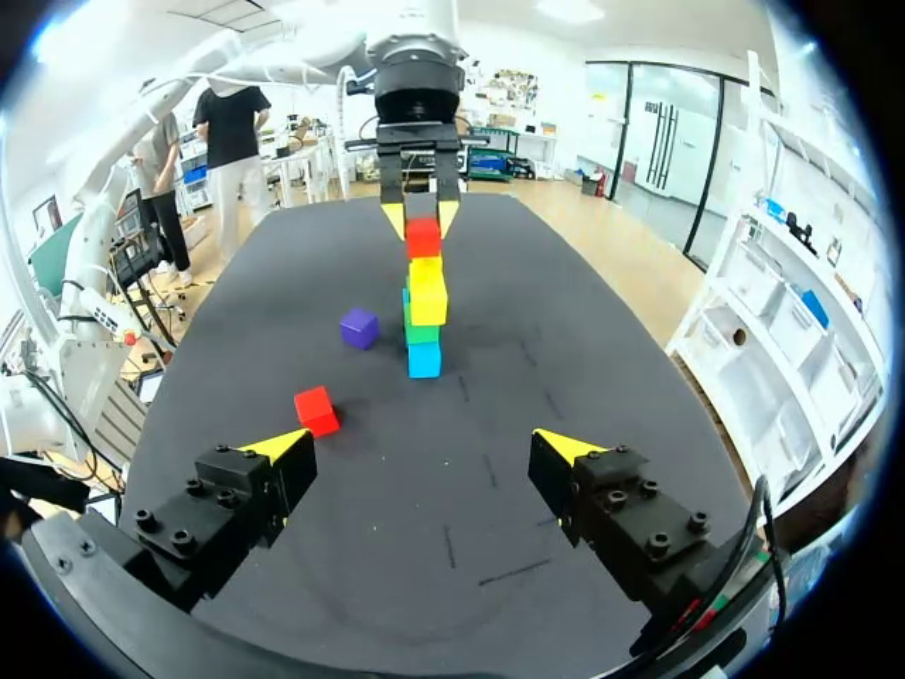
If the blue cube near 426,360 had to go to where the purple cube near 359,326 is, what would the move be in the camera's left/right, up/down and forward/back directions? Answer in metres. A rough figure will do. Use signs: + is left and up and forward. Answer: (0.07, 0.03, 0.02)
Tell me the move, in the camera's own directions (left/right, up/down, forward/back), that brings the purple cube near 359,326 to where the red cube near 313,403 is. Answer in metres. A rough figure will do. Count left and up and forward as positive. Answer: (0.02, -0.07, -0.08)
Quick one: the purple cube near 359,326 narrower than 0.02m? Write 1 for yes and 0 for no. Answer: 0
